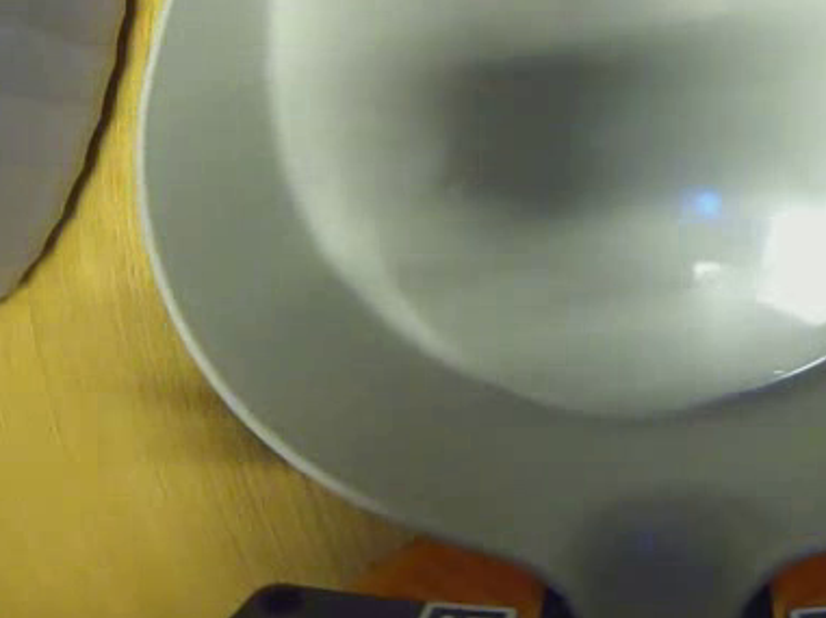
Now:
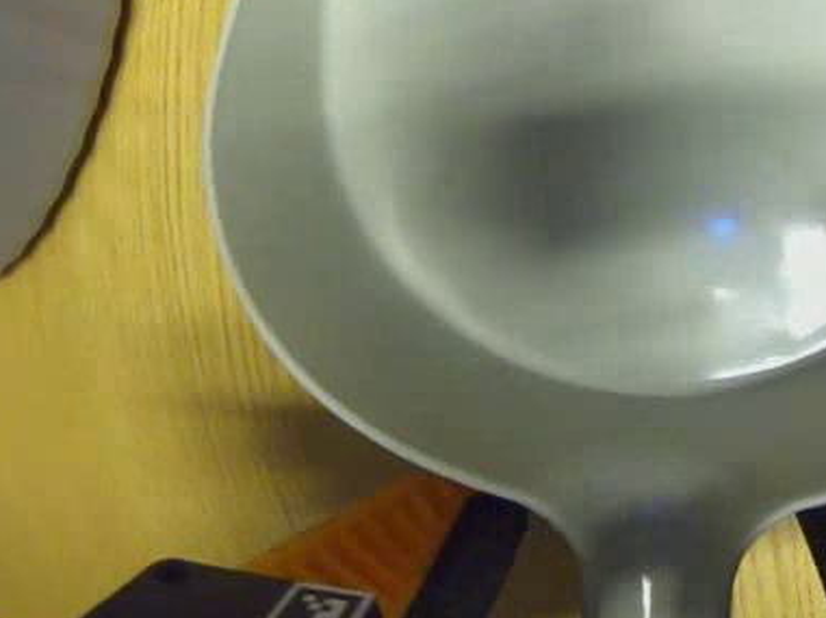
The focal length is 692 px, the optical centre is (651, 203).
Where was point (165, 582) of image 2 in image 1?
on the gripper
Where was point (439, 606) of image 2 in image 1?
on the gripper
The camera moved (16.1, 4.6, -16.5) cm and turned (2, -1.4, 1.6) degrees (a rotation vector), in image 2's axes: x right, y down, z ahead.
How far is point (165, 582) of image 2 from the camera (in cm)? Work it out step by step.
Same point in image 1: it moves with the camera, so can't triangulate
Estimated depth: about 6.6 cm
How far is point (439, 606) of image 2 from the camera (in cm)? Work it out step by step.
Same point in image 1: it moves with the camera, so can't triangulate
Estimated depth: about 8.5 cm
